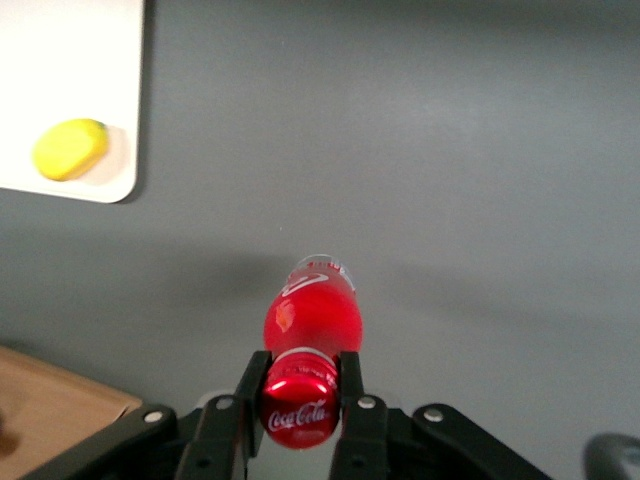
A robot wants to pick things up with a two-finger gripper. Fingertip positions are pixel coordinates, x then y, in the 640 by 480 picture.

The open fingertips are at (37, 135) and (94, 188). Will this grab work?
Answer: Yes

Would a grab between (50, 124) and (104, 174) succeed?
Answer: Yes

